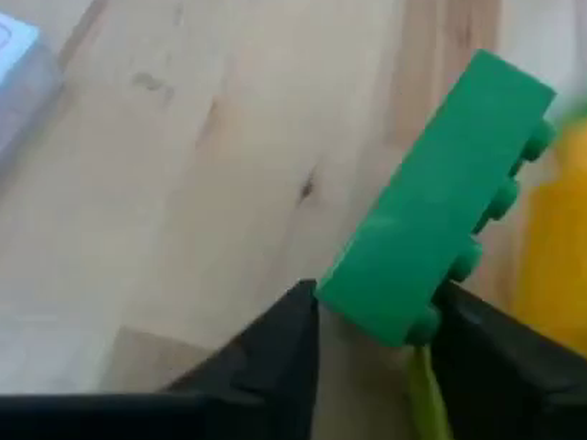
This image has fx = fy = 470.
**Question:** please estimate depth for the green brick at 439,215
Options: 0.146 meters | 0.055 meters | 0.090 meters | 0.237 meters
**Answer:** 0.090 meters

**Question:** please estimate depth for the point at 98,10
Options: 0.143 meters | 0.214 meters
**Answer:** 0.143 meters

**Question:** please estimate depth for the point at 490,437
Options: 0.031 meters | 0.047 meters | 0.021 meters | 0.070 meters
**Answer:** 0.070 meters

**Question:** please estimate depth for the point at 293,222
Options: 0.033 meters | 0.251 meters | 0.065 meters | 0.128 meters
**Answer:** 0.128 meters

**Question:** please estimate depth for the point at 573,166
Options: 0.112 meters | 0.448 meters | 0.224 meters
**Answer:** 0.112 meters

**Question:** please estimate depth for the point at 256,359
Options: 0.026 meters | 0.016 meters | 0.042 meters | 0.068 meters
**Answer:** 0.068 meters

